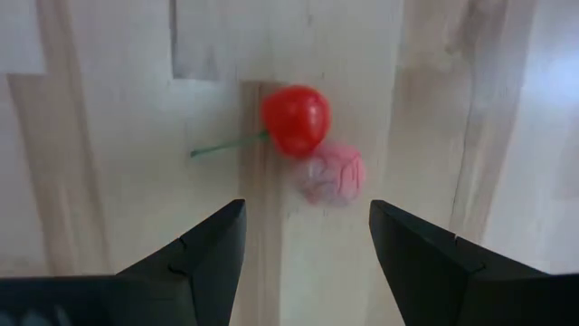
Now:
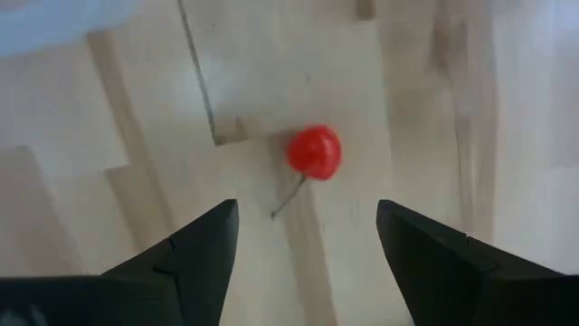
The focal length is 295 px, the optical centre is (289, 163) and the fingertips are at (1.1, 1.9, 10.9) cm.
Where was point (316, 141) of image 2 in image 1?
[301, 106]
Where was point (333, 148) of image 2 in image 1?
[320, 119]
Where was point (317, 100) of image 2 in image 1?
[314, 53]
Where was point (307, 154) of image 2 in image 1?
[287, 117]
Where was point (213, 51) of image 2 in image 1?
out of view
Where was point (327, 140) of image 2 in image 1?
[315, 108]
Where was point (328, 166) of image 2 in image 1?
[310, 138]
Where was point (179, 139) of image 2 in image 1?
[125, 59]
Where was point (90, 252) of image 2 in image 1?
out of view
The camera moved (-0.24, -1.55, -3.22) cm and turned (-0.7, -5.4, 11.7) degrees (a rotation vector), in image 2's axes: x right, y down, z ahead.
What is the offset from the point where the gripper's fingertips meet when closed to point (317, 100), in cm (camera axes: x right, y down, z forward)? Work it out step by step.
Same point in image 1: (314, 53)
Lens distortion: small
Corrected for the turn = (314, 53) rotated by (0.7, 5.4, -11.7) degrees = (319, 42)
Shift in y = 42 − 100 = -58 px
Pixels from centre = 42 − 163 = -121 px
Depth = (focal length × move down − pixels from centre × move ahead) ÷ shift = (295 × (-1.55) − (-121) × (-3.22)) ÷ (-58) = (-457.25 − 389.62) ÷ (-58) = -846.87 ÷ (-58) = 14.6 cm
Right of the camera = (x − centre x) × depth ÷ focal length = (317 − 289) × 14.6 ÷ 295 = 1.4 cm
Down from the camera = (y − centre y) × depth ÷ focal length = (100 − 163) × 14.6 ÷ 295 = -3.1 cm
From the fingertips = (right, down, depth) − fingertips = (1.4, -3.1, 14.6) − (1.1, 1.9, 10.9) = (0.3, -5.0, 3.7) cm
Would the fingertips close on that exact spot? no
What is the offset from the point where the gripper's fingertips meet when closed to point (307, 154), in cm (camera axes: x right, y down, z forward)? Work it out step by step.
Same point in image 1: (287, 117)
Lens distortion: small
Corrected for the turn = (287, 117) rotated by (0.7, 5.4, -11.7) degrees = (305, 112)
Shift in y = 112 − 154 = -42 px
Pixels from centre = 112 − 163 = -51 px
Depth = (focal length × move down − pixels from centre × move ahead) ÷ shift = (295 × (-1.55) − (-51) × (-3.22)) ÷ (-42) = (-457.25 − 164.22) ÷ (-42) = -621.47 ÷ (-42) = 14.8 cm
Right of the camera = (x − centre x) × depth ÷ focal length = (307 − 289) × 14.8 ÷ 295 = 0.9 cm
Down from the camera = (y − centre y) × depth ÷ focal length = (154 − 163) × 14.8 ÷ 295 = -0.5 cm
From the fingertips = (right, down, depth) − fingertips = (0.9, -0.5, 14.8) − (1.1, 1.9, 10.9) = (-0.2, -2.4, 3.9) cm
Would the fingertips close on that exact spot? no
